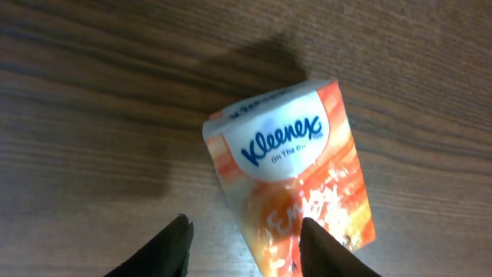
Where does the packet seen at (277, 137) lie vertically with respect to the gripper's line of approach, according to the wrist camera? (in inches) Up: 1.4 inches.
Do you need to move left to be aligned with the packet? No.
Camera distance of the packet? (in inches) Approx. 3.3 inches.
